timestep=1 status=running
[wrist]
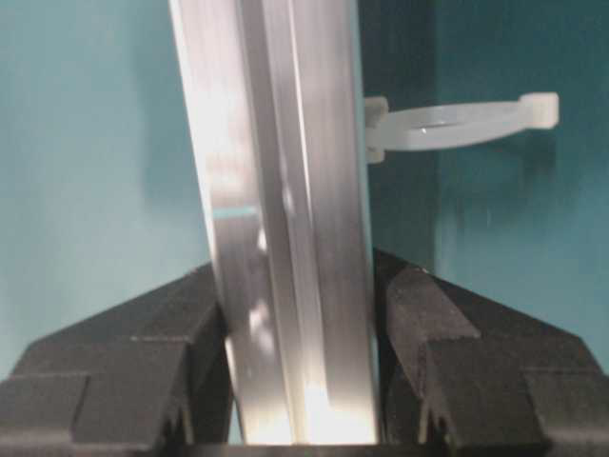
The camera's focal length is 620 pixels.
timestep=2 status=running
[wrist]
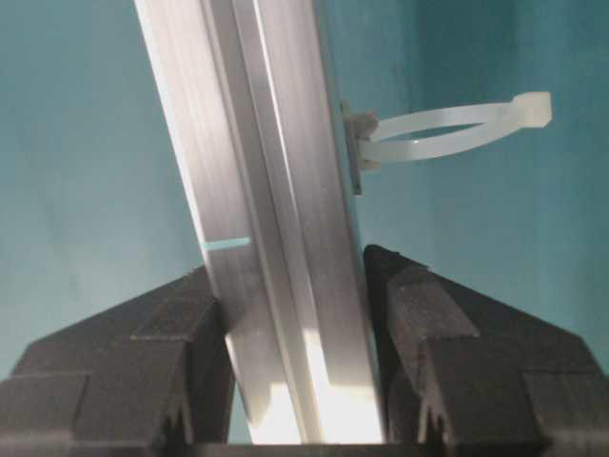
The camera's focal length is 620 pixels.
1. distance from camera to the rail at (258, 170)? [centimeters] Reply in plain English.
Close to 11.0 cm.
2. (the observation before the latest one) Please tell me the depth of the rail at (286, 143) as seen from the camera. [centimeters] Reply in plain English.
I'd say 10.6 cm.
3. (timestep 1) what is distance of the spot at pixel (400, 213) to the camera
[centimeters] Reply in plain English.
Maybe 16.2 cm.
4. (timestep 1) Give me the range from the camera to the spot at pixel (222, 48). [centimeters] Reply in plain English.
That's 10.1 cm.
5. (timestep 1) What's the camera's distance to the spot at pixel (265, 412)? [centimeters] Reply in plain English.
Roughly 12.0 cm.
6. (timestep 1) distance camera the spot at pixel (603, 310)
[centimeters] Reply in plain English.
Close to 17.2 cm.
